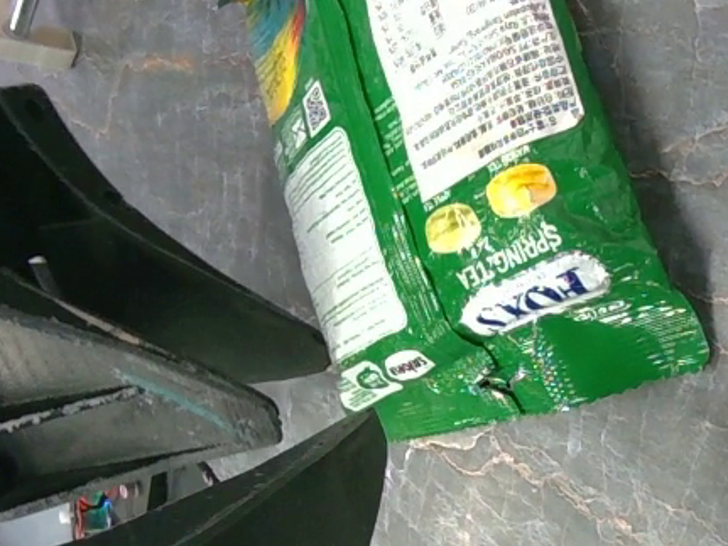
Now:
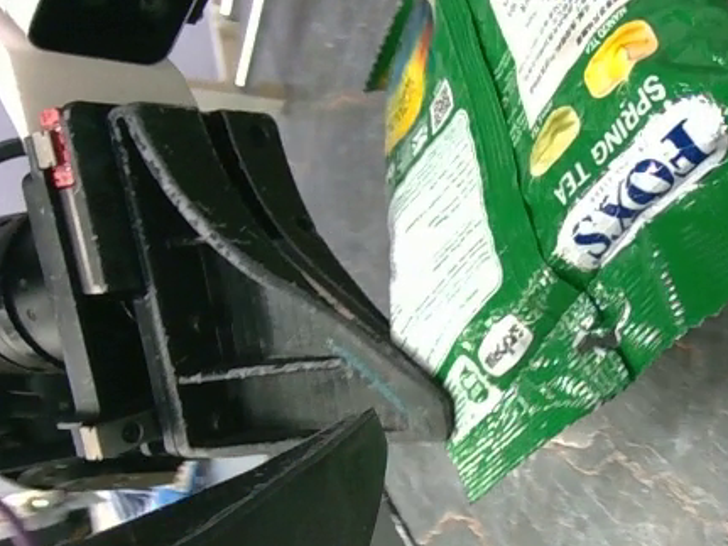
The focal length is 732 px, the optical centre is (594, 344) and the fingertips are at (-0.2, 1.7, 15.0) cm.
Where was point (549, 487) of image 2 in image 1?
[428, 488]
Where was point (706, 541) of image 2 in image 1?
[598, 537]
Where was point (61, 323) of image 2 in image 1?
out of view
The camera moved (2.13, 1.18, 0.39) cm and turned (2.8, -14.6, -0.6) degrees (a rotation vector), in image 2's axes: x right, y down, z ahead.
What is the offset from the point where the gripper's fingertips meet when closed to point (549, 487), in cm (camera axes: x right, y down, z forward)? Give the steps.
Match in image 1: (428, 488)
Lens distortion: small
With the camera's turn undone = (428, 488) rotated by (-2.8, 14.6, 0.6) degrees = (615, 521)
Shift in x = 615 - 549 = 66 px
Pixels from centre = 615 - 594 = 21 px
Depth = (focal length * move right - pixels from centre * move ahead) / shift = (732 * 2.13 - 21 * 0.39) / 66 = (1559.16 - 8.19) / 66 = 1550.97 / 66 = 23.5 cm
Right of the camera = (x - centre x) * depth / focal length = (549 - 594) * 23.5 / 732 = -1.4 cm
Down from the camera = (y - centre y) * depth / focal length = (487 - 344) * 23.5 / 732 = 4.6 cm
From the fingertips = (right, down, depth) - fingertips = (-1.4, 4.6, 23.5) - (-0.2, 1.7, 15.0) = (-1.2, 2.9, 8.5) cm
Is that point where the fingertips would close? no
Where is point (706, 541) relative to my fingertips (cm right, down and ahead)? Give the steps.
Match in image 1: (598, 537)
Lens distortion: small
With the camera's turn undone = (598, 537) rotated by (-2.8, 14.6, 0.6) degrees = (788, 584)
Shift in x = 788 - 706 = 82 px
Pixels from centre = 788 - 594 = 194 px
Depth = (focal length * move right - pixels from centre * move ahead) / shift = (732 * 2.13 - 194 * 0.39) / 82 = (1559.16 - 75.66) / 82 = 1483.5 / 82 = 18.1 cm
Right of the camera = (x - centre x) * depth / focal length = (706 - 594) * 18.1 / 732 = 2.8 cm
Down from the camera = (y - centre y) * depth / focal length = (541 - 344) * 18.1 / 732 = 4.9 cm
From the fingertips = (right, down, depth) - fingertips = (2.8, 4.9, 18.1) - (-0.2, 1.7, 15.0) = (3.0, 3.2, 3.1) cm
Is that point where the fingertips would close? no
